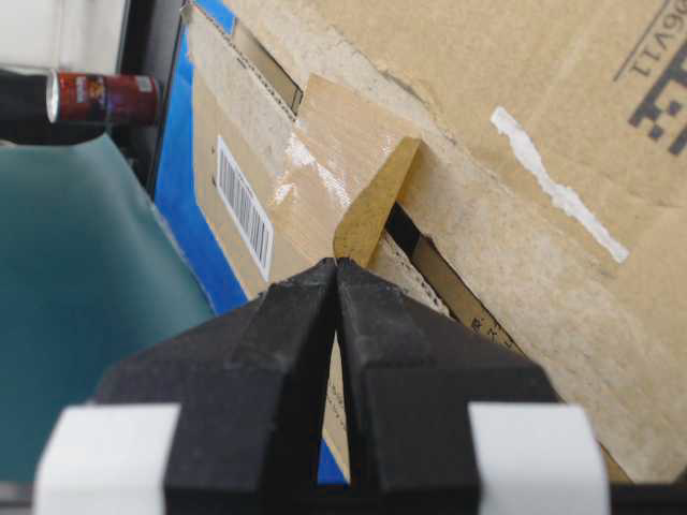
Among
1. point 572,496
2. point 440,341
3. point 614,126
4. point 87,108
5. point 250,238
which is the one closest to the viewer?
point 572,496

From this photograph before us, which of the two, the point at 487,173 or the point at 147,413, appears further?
the point at 487,173

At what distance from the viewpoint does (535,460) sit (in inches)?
2.52

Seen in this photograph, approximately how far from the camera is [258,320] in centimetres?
10.0

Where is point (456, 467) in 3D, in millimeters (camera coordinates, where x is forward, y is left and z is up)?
(63, -12, -20)

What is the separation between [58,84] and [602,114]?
0.558 m

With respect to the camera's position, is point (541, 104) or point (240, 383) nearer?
point (240, 383)

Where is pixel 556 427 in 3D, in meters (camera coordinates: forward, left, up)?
(0.067, -0.022, -0.017)

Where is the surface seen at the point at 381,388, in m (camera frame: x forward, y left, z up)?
(0.073, -0.005, -0.014)

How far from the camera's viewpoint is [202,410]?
0.069 meters

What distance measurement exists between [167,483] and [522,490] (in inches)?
1.26

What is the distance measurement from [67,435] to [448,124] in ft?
0.431

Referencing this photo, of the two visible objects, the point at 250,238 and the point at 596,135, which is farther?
the point at 250,238

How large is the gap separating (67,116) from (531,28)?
1.772 ft

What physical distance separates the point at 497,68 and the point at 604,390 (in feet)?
0.254

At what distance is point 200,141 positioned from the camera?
334 millimetres

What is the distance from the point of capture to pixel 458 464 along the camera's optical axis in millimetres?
63

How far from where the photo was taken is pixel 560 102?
146 millimetres

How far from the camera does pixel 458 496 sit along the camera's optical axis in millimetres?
62

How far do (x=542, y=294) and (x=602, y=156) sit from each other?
0.102 feet

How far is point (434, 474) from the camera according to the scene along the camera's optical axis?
62 millimetres

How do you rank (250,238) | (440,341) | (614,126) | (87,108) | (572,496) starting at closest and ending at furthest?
1. (572,496)
2. (440,341)
3. (614,126)
4. (250,238)
5. (87,108)

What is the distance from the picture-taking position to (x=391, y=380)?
0.244ft
